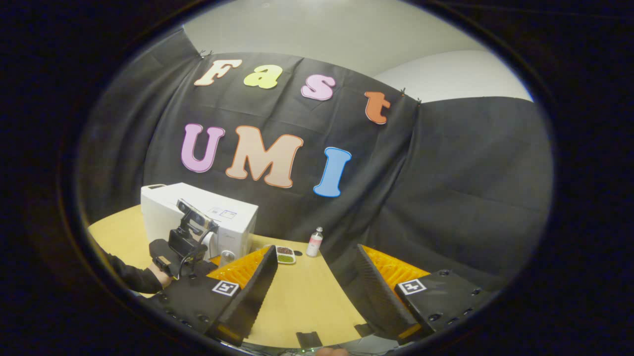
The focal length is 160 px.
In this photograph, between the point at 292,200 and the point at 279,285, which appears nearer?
the point at 279,285

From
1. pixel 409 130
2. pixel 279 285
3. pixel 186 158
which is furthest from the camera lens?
pixel 409 130

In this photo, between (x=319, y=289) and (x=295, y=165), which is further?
(x=295, y=165)

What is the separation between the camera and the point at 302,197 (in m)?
0.851

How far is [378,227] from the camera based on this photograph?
925 mm

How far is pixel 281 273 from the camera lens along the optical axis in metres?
0.546

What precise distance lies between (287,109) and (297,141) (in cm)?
22.6

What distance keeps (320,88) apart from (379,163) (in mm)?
629

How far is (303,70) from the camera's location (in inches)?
30.16

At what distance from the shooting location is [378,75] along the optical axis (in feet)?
5.043

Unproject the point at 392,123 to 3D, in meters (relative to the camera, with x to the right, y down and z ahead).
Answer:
(0.472, -0.421, 0.868)

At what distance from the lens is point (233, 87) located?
0.680 meters

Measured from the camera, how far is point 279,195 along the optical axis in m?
0.820

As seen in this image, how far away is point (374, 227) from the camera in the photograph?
3.119ft

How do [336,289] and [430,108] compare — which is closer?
[336,289]

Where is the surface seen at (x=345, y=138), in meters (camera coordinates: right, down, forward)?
(0.158, -0.274, 0.854)

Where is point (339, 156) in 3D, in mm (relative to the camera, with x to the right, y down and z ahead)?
(119, -157, 861)

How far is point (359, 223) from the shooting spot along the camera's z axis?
950mm

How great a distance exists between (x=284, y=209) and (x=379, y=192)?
1.909ft

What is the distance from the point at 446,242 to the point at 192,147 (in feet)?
4.575

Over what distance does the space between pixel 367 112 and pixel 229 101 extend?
2.700 feet

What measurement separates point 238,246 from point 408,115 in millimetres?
1210

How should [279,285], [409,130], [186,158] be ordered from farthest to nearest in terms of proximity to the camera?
[409,130], [186,158], [279,285]
